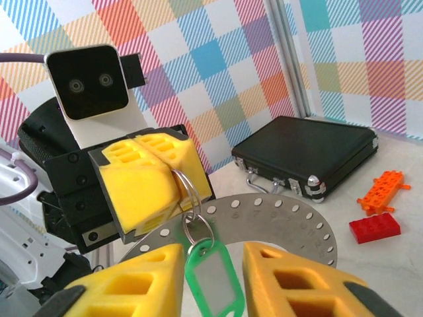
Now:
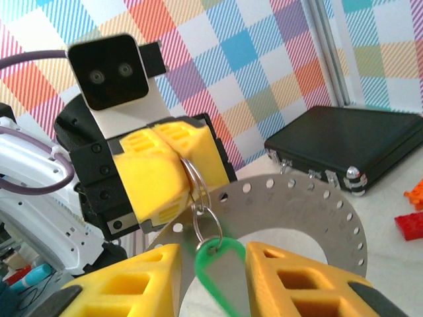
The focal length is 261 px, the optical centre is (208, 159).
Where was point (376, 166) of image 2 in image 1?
[333, 174]
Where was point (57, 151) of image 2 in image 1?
[17, 158]
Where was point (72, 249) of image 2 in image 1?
[29, 262]
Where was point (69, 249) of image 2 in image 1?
[25, 261]
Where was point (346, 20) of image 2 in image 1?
[307, 38]
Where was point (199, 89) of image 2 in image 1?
[168, 95]
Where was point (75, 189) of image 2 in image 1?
[37, 199]
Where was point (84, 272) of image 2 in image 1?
[42, 285]
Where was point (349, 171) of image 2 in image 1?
[310, 179]
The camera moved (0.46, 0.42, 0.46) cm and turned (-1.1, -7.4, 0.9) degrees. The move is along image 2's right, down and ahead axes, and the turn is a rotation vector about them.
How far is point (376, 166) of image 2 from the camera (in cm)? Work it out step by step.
In image 1: (333, 174)
Lens distortion: small
Without the rotation = (333, 174) rotated by (1.1, 7.4, -0.9) degrees = (378, 168)
Parallax in x = 378 − 376 = 2 px, too small to triangulate
Depth ≈ 46.7 cm
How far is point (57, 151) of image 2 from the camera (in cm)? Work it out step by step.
In image 1: (17, 158)
Lens distortion: small
Without the rotation = (17, 158) rotated by (1.1, 7.4, -0.9) degrees = (64, 156)
Parallax in x = 64 − 57 = 7 px, too small to triangulate
Depth ≈ 31.0 cm
